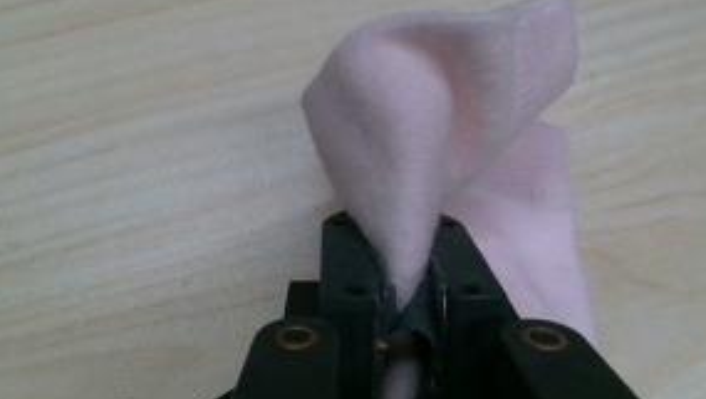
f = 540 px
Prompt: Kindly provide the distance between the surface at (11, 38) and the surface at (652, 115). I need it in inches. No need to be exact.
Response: 6in

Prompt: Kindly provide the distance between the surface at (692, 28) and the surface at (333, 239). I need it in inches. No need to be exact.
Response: 5in

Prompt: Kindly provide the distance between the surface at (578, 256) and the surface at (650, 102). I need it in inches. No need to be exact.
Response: 2in

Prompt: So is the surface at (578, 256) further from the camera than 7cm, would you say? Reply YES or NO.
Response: YES

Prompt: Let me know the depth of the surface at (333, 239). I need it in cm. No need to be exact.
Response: 9cm

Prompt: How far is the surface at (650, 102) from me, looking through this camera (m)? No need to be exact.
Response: 0.14m

